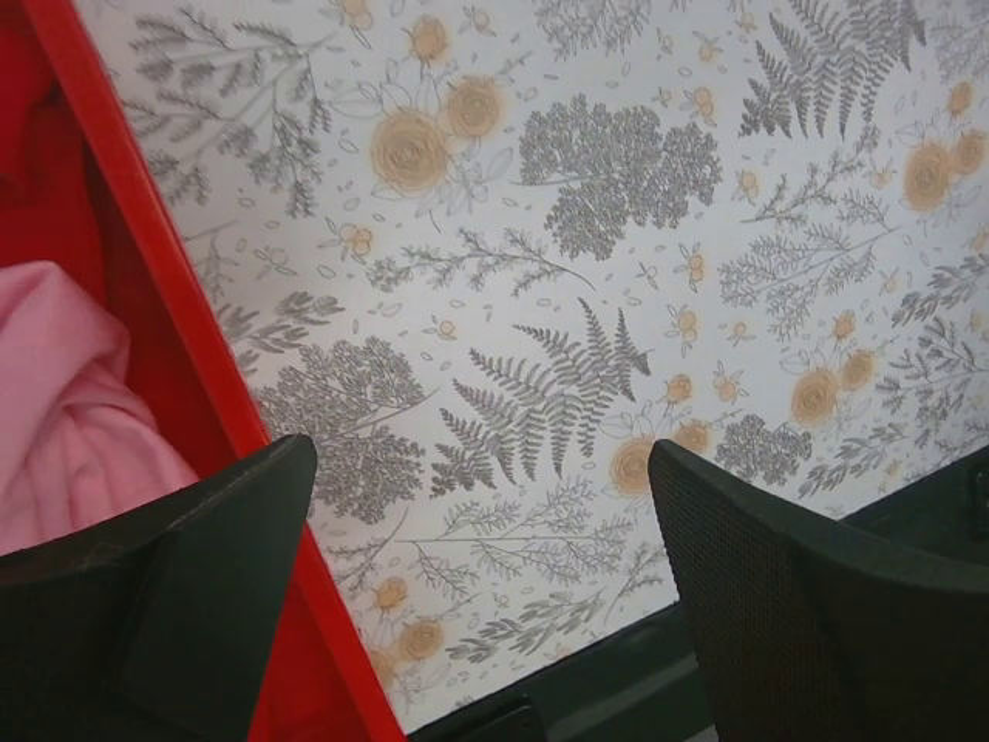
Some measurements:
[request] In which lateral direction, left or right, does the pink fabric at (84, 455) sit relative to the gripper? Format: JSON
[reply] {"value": "left"}
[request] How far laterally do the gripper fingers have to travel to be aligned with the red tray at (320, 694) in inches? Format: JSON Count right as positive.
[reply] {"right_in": -3}
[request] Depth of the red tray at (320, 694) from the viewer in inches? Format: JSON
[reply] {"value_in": 13}
